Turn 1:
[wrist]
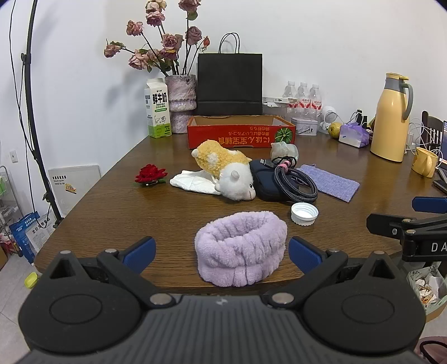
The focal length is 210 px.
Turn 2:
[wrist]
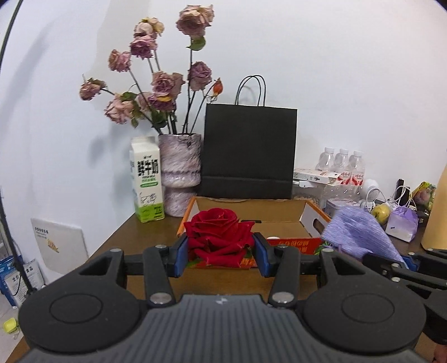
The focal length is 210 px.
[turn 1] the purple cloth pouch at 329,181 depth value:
394mm.
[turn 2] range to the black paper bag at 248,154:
559mm.
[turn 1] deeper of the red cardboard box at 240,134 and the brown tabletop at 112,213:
The red cardboard box.
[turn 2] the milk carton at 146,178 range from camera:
534mm.
